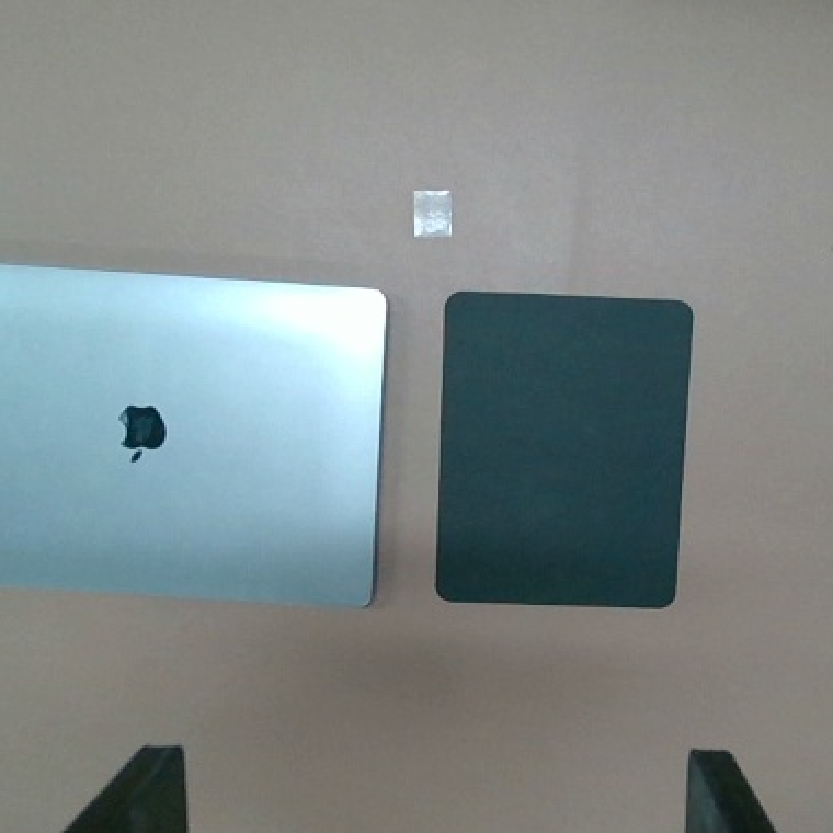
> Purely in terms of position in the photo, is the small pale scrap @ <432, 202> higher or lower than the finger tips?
Higher
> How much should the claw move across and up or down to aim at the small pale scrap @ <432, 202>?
Left 2.8 centimeters, up 18.6 centimeters
